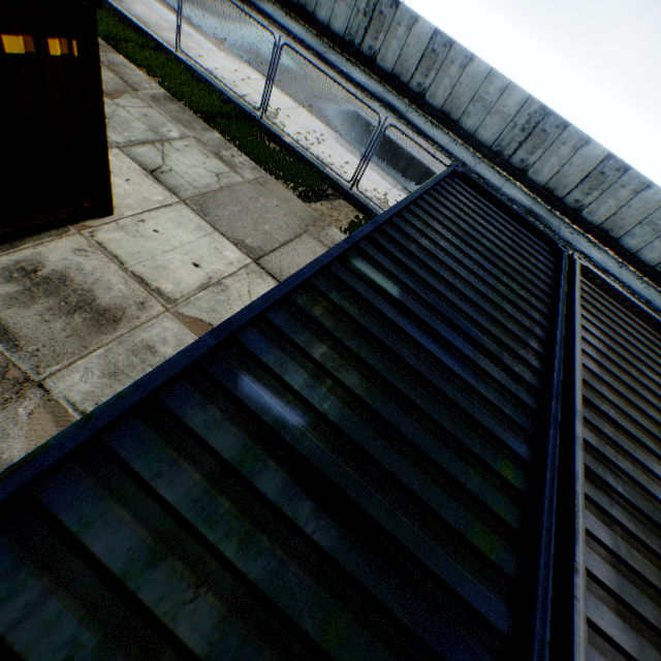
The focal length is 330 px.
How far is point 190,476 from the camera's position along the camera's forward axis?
162 centimetres

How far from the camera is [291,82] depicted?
47.3 ft

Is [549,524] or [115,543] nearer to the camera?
[115,543]

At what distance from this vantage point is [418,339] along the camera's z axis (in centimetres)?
293

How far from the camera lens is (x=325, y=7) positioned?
19516 mm

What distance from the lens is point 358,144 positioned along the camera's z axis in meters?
13.4

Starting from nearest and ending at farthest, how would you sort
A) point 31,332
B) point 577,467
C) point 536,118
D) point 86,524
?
point 86,524 < point 577,467 < point 31,332 < point 536,118

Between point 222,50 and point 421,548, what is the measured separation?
55.6 ft

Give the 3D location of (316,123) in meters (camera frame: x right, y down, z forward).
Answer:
(-0.52, -7.74, 12.36)

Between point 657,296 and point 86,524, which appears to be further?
point 657,296

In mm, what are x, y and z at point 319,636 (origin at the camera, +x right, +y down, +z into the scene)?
(-48, 1360, 1468)

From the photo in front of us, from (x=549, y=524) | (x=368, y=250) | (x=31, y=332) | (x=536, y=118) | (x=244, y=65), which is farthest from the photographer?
(x=536, y=118)

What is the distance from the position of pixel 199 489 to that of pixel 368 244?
2.73m

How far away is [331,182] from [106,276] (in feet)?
24.1

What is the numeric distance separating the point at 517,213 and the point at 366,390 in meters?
5.32

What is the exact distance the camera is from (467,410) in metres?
2.66

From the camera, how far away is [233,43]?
1425 centimetres

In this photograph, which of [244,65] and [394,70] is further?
[394,70]

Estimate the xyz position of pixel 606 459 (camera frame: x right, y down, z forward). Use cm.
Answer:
(255, 118, 304)

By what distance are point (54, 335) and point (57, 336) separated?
0.04 meters

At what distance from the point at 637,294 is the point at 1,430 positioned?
76.1ft

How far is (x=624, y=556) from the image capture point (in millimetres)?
2445

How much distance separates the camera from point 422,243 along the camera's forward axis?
4.00 meters
